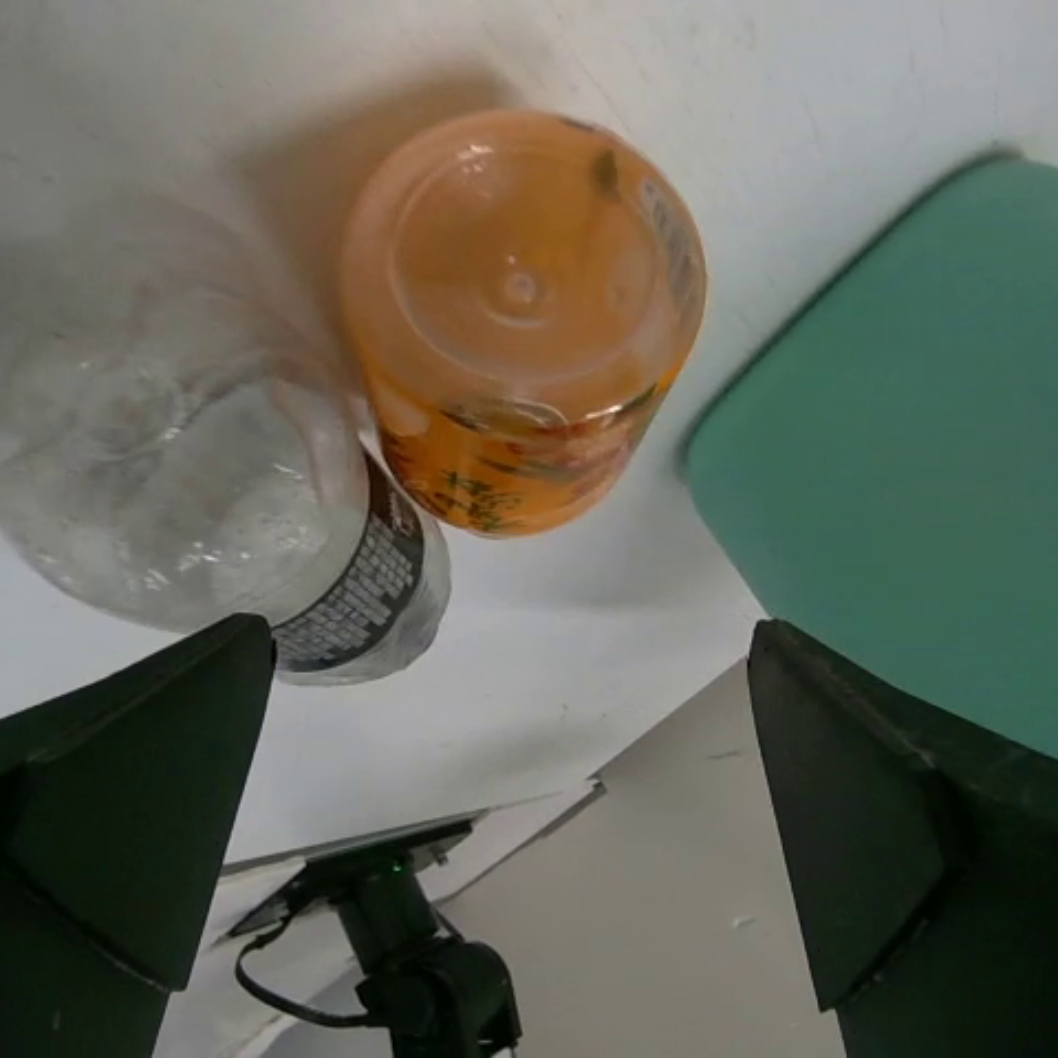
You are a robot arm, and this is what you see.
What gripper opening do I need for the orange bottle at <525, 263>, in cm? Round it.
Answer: 6
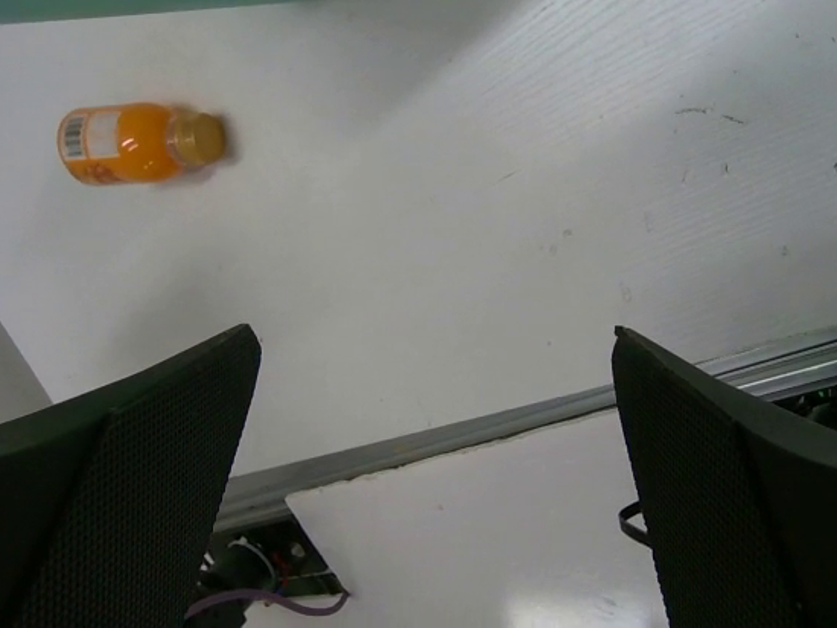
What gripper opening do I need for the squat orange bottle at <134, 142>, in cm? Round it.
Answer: 6
